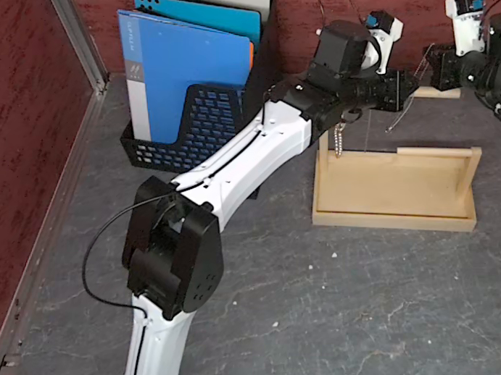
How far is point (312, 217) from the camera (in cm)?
96.8
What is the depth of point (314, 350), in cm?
84.4
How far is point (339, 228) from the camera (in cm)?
98.7
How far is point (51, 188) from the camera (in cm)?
107.9
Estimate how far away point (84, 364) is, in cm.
83.3
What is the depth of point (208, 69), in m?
0.877
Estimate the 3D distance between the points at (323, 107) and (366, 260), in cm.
40.7
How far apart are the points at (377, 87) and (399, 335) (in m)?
0.416
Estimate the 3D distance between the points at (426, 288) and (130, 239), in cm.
55.3
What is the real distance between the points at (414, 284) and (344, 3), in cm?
58.2
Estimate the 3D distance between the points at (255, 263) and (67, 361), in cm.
32.9
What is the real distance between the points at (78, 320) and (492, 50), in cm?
78.5
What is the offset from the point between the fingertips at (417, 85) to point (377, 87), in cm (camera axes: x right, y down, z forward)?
-7.5, 1.2, -9.2
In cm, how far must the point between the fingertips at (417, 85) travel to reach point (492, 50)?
16.1
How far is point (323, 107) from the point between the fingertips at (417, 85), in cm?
26.1
